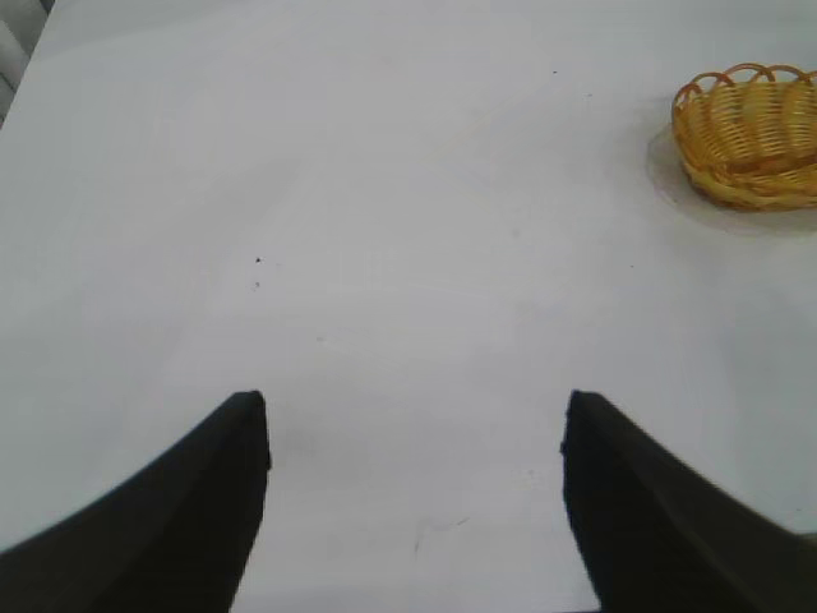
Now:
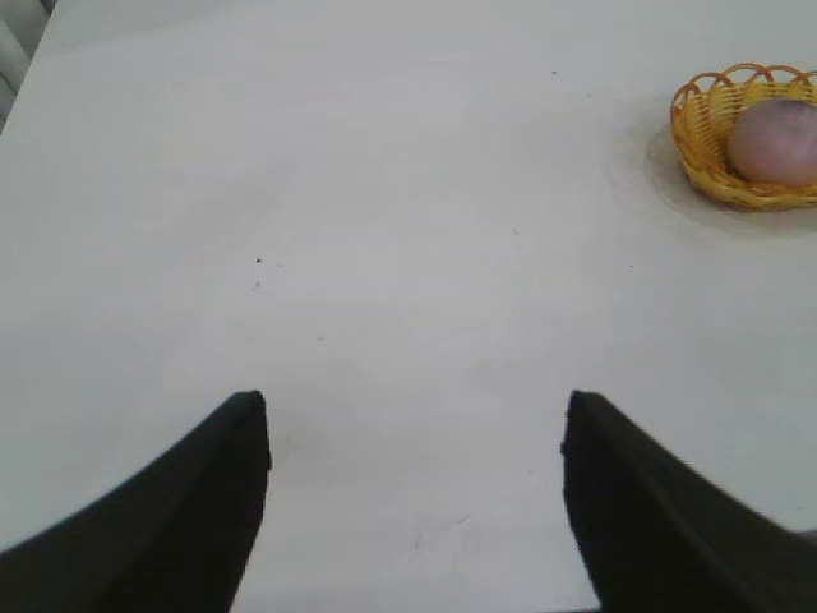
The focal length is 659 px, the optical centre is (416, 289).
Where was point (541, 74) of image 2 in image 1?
[542, 74]
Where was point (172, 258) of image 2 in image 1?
[171, 257]
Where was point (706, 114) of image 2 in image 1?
[707, 114]
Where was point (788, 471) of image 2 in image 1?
[789, 473]
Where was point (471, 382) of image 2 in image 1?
[471, 382]
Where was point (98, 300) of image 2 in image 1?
[96, 299]
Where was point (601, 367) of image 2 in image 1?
[602, 367]
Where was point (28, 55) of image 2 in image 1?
[27, 53]
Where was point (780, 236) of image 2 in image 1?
[782, 237]
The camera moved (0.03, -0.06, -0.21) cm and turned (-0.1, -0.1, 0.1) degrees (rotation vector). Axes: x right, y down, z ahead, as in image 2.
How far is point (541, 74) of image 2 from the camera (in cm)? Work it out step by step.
Match in image 1: (542, 74)
Lens distortion: small
Corrected for the turn = (542, 74) rotated by (0.1, 0.1, -0.1) degrees = (543, 72)
Disparity in x = 543 - 541 = 2 px, too small to triangulate
Depth by eye ≈ 53.5 cm
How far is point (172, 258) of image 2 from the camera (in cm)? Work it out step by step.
Match in image 1: (171, 257)
Lens distortion: small
Corrected for the turn = (171, 257) rotated by (0.1, 0.1, -0.1) degrees = (172, 256)
Disparity in y = 256 - 258 = -2 px, too small to triangulate
Depth by eye ≈ 43.0 cm
